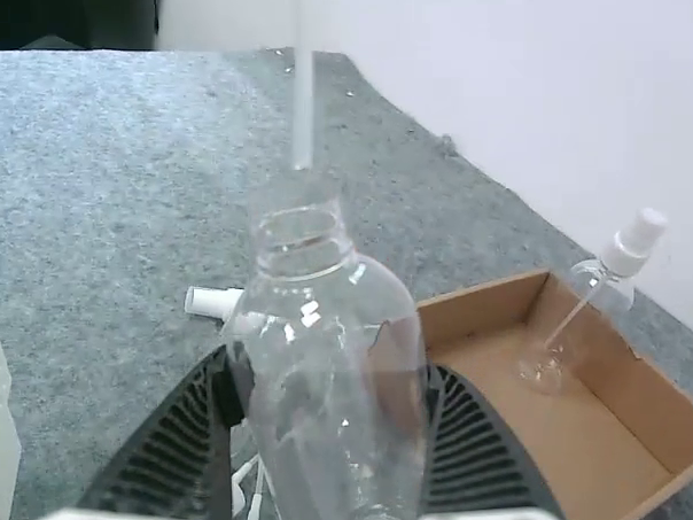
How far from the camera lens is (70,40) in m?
1.147

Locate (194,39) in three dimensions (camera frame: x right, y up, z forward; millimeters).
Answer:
(-318, 462, 1095)

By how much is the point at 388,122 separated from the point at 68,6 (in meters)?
0.866

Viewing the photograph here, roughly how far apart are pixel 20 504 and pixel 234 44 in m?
0.898

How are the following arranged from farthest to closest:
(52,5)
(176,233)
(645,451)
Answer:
(52,5)
(176,233)
(645,451)

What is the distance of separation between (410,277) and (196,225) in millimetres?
175

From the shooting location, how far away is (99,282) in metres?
0.340

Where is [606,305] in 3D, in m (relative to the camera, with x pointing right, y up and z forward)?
(0.165, -0.029, 0.328)

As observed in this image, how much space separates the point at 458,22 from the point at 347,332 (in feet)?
1.814

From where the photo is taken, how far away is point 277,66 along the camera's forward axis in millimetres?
686

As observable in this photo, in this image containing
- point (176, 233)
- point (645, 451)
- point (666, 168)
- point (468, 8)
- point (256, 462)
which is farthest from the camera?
point (468, 8)

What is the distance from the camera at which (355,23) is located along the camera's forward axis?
2.312ft

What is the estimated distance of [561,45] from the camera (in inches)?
19.35

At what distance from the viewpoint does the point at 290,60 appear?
0.712m

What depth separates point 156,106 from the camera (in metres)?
0.532

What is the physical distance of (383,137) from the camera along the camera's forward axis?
0.603 meters

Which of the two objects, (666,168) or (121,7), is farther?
(121,7)

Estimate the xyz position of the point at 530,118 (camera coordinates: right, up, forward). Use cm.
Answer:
(19.0, 14.6, 53.5)

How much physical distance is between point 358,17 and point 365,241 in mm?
400

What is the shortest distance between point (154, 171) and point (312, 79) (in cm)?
30.4

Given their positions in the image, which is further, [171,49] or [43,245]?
[171,49]

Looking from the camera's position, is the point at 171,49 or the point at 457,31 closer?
the point at 457,31

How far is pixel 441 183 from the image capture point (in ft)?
1.812
